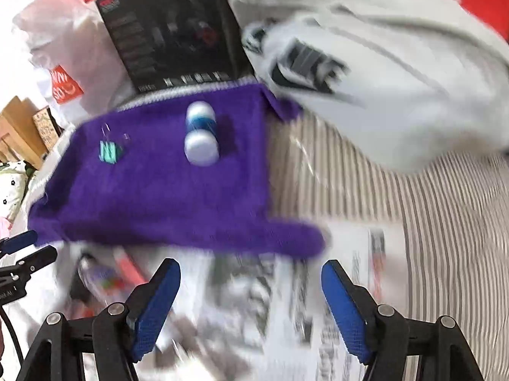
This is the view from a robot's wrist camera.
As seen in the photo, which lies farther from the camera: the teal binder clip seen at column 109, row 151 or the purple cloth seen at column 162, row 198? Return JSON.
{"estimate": "teal binder clip"}

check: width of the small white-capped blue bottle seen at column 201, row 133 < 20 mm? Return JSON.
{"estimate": false}

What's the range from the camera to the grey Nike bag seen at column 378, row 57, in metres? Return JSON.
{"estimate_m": 0.152}

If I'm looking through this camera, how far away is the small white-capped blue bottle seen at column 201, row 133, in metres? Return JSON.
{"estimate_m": 0.240}

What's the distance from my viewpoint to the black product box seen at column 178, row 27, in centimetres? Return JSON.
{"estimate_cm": 27.3}

